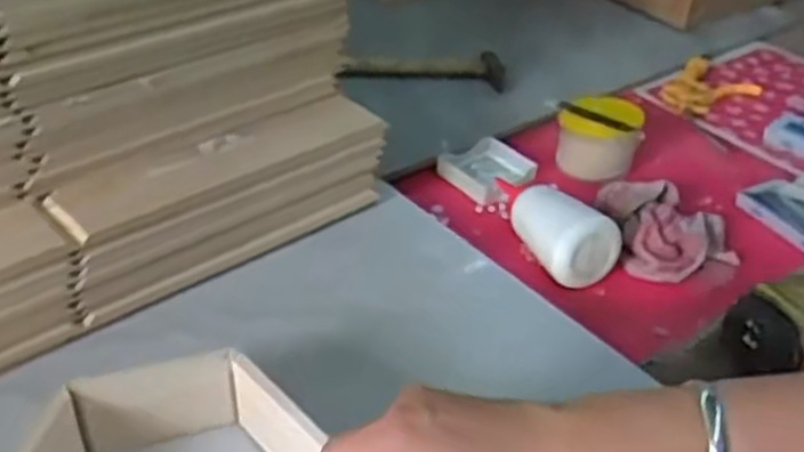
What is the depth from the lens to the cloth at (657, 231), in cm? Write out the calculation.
Edge pixels: (598, 191), (739, 264)
Real size across the line of sight ≈ 14.4 cm
Size in the image = sqrt((739 - 598)^2 + (264 - 191)^2) = 159 px
Focal length ≈ 860 px
Depth = focal length * real size / size in the image = 860 * 14.4 / 159 = 77.9 cm
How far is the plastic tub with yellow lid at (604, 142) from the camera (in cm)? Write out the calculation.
Edge pixels: (558, 138), (643, 138)
Real size across the line of sight ≈ 8.6 cm
Size in the image = 643 - 558 = 85 px
Depth = focal length * real size / size in the image = 860 * 8.6 / 85 = 87.0 cm
